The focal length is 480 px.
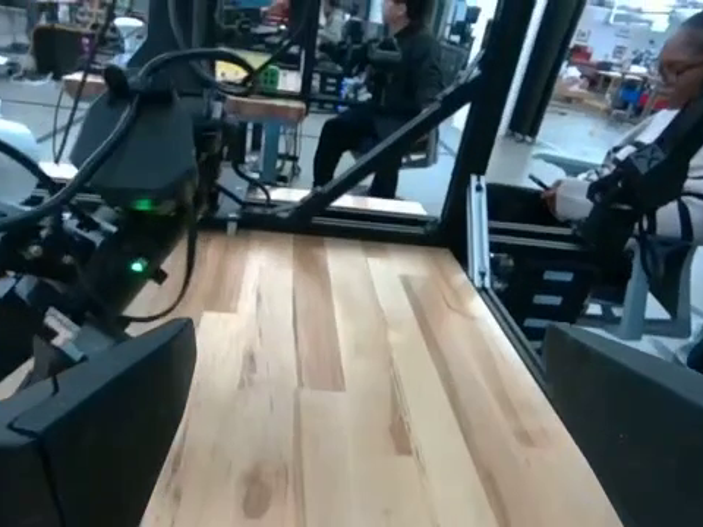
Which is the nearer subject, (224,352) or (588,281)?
(224,352)

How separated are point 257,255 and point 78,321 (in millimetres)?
362

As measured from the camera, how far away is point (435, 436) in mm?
388

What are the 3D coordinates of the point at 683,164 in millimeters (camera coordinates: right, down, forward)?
(481, -143, 709)

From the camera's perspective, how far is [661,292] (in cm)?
158.6

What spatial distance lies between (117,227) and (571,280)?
0.713m

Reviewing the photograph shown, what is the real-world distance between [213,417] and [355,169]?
1.386 feet

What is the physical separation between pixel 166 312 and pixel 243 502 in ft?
0.689

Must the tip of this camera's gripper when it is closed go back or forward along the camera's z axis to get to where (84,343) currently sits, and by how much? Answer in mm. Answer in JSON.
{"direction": "forward", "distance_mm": 143}

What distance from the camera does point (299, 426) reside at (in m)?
0.375

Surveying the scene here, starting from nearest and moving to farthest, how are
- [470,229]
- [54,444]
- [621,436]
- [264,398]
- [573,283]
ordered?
1. [54,444]
2. [621,436]
3. [264,398]
4. [470,229]
5. [573,283]

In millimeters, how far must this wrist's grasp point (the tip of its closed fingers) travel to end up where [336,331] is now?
397

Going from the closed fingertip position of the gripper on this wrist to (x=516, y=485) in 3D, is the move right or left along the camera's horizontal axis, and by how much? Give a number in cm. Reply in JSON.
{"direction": "right", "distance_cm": 11.8}

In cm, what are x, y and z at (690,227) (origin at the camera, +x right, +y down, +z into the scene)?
(84.7, -8.9, 122.2)

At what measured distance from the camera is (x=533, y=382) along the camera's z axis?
1.558 ft

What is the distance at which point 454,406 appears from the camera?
16.83 inches

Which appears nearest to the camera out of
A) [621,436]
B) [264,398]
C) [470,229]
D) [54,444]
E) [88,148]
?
[54,444]

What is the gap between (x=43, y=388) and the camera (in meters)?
0.070

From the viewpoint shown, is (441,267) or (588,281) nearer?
(441,267)

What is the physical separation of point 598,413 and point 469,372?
15.63 inches

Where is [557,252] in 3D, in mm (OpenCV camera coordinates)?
(326, -17, 769)

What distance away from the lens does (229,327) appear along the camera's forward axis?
0.478 meters

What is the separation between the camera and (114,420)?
7.2 centimetres

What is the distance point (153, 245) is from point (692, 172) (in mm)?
1377

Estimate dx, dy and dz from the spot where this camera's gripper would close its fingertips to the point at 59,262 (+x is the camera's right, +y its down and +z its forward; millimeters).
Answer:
(-173, -20, 155)

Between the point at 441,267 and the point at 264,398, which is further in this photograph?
the point at 441,267

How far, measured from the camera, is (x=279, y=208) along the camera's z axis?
28.30 inches
